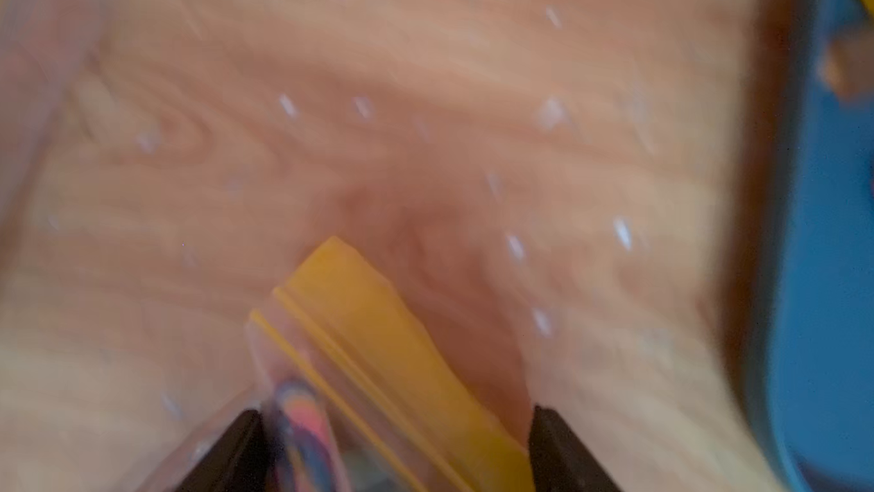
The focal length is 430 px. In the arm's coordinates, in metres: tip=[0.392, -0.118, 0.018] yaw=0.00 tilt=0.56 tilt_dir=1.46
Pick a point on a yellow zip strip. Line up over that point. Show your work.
Yellow zip strip: at (256, 318)
Going straight down, the gripper lands at: (393, 422)
Error right in the image ≈ -0.031 m
Error up in the image ≈ 0.023 m
Image right, in the arm's axes = (cos(yaw), sin(yaw)) = (cos(0.00), sin(0.00)) = (1.000, 0.000)
Image up, in the arm's axes = (-sin(yaw), cos(yaw)) = (0.000, 1.000)
Move = error right · image right + error up · image up = -0.031 · (1.000, 0.000) + 0.023 · (0.000, 1.000) = (-0.031, 0.023) m
New position = tip + move = (0.392, -0.118) + (-0.031, 0.023) = (0.361, -0.095) m
Distance to move = √((-0.031)² + 0.023²) = 0.039 m
Already lined up (within 0.02 m)? 0.039 ≥ 0.02, so no
